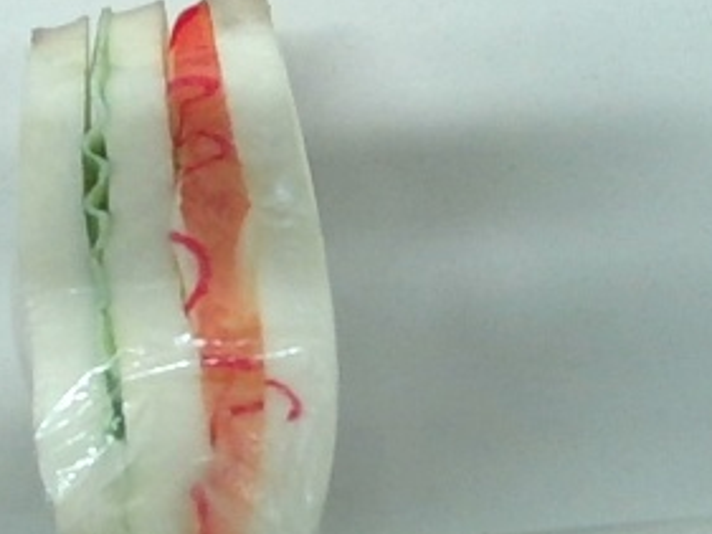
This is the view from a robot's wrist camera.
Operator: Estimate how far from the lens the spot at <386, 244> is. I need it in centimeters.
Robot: It's roughly 27.7 cm from the lens.
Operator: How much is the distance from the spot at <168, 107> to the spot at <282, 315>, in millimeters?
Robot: It comes to 40 mm.
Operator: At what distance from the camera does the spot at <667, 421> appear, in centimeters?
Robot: I'd estimate 30.8 cm.
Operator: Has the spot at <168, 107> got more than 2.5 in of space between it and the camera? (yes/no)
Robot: Yes
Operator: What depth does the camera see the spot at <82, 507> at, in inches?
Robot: 5.1 in.
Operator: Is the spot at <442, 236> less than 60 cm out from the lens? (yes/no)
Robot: Yes
